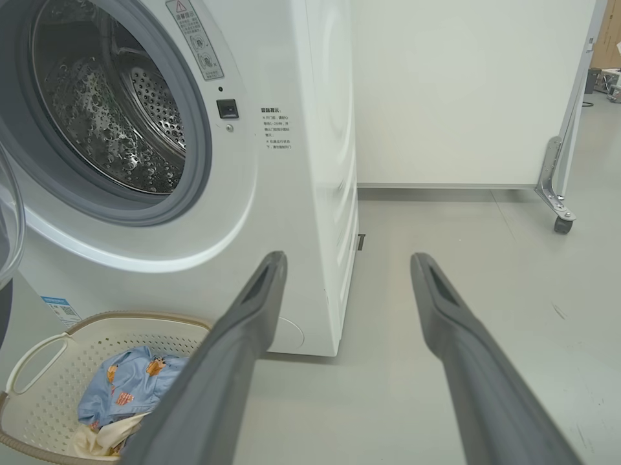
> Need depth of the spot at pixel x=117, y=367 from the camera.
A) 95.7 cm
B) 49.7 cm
B) 49.7 cm
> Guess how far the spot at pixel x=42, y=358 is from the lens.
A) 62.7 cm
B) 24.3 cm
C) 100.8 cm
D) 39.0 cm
A) 62.7 cm
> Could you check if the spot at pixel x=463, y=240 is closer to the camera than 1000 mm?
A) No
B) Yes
B) Yes
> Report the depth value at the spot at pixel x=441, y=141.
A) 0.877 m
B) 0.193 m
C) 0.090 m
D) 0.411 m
A) 0.877 m
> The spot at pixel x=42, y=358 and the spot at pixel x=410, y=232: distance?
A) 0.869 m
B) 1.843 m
A) 0.869 m
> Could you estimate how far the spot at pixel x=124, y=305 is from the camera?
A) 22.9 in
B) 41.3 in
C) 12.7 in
A) 22.9 in
